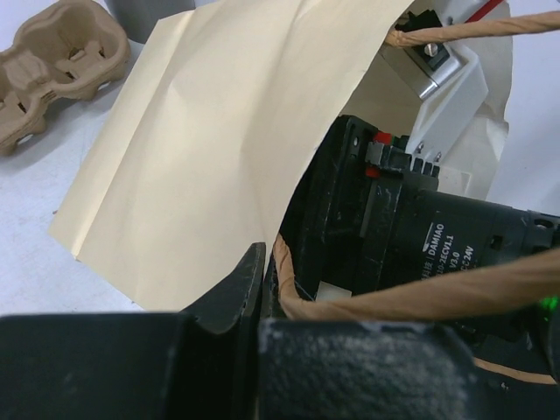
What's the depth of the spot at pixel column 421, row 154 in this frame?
approx. 15.5cm
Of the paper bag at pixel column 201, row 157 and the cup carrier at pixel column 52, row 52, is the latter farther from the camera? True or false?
true
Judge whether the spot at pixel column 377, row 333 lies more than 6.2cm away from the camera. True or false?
false
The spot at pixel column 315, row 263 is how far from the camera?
approx. 14.5cm
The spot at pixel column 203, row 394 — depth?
approx. 4.8cm
